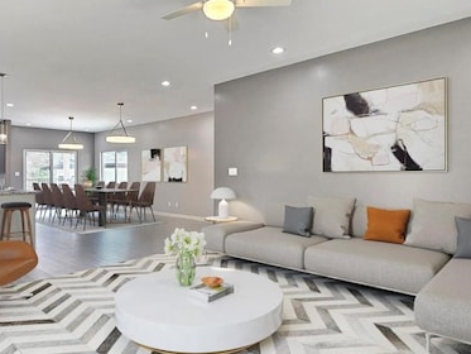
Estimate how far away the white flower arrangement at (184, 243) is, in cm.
260.0
